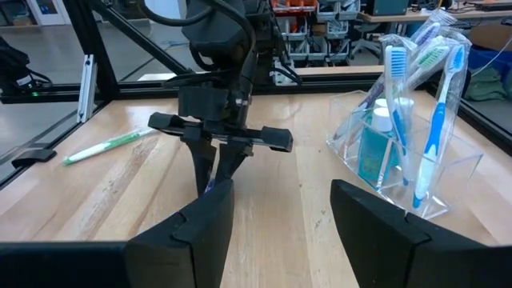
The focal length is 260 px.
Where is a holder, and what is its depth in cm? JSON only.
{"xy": [456, 166], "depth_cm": 30.3}
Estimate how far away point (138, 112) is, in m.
0.553
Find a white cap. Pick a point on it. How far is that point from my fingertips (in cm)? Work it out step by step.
Where the fingertips would meet: pixel (281, 188), depth: about 10.9 cm
White cap: pixel (381, 120), depth: about 29.4 cm
Ahead = object depth - fingertip depth = 29.4 - 10.9 = 18.5 cm
Right of the fingertips: about 13.2 cm
Down from the fingertips: about -4.6 cm
Total distance = sqrt(ahead^2 + right^2 + down^2) = sqrt(18.5^2 + 13.2^2 + (-4.6)^2) = 23.2 cm
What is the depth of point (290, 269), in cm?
24.6
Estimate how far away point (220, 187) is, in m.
0.095
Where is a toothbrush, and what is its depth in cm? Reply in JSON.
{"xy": [454, 64], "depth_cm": 24.1}
